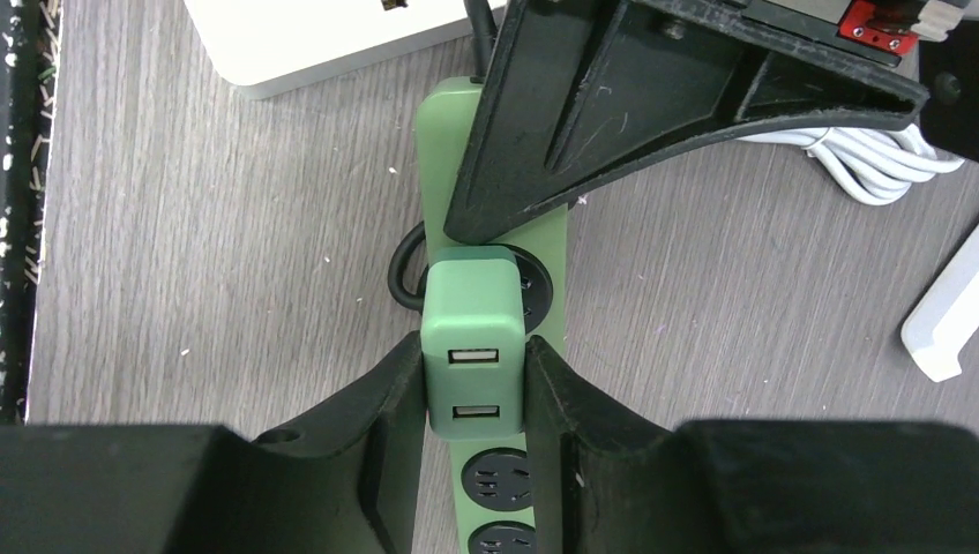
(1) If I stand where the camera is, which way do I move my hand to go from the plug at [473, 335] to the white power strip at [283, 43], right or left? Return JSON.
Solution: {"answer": "left"}
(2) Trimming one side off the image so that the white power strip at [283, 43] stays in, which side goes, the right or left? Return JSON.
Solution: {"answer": "right"}
